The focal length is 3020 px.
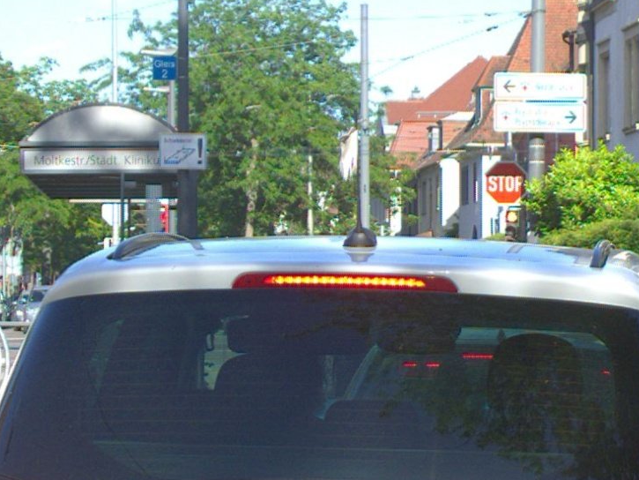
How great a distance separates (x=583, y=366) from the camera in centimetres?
591

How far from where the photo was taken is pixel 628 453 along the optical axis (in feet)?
19.3

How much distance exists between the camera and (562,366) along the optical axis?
587 centimetres

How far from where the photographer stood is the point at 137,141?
3144 cm
